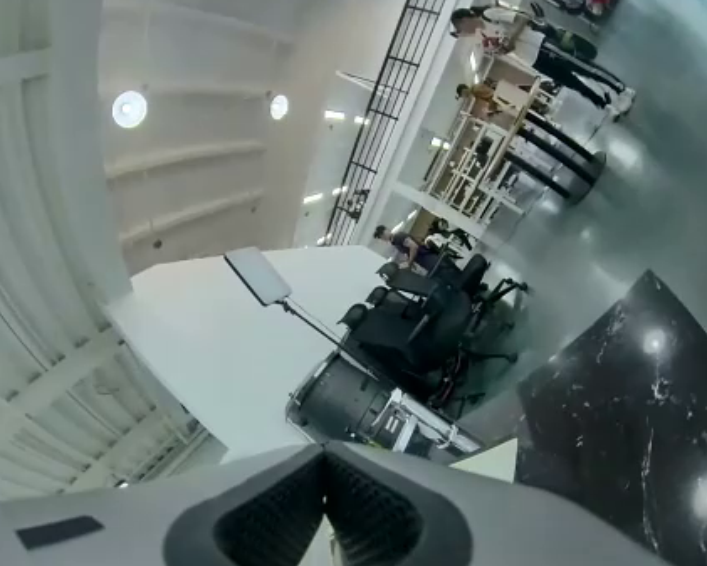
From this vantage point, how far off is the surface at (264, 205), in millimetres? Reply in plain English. Seen from the camera, the surface at (264, 205) lies at a depth of 7759 mm.
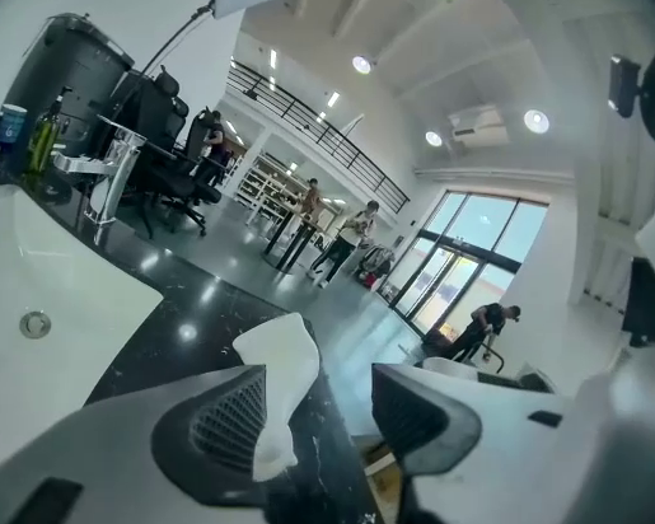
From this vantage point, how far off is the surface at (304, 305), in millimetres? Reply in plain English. Seen from the camera, the surface at (304, 305) lies at a depth of 2126 mm.
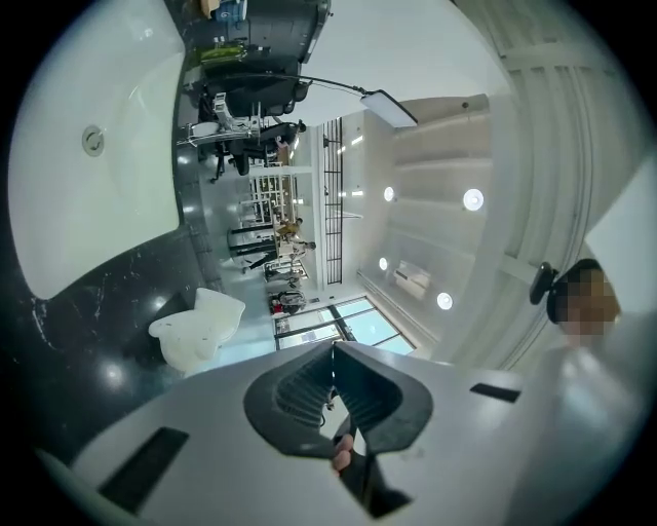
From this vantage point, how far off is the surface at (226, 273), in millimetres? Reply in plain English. Seen from the camera, the surface at (226, 273) lies at a depth of 1991 mm.
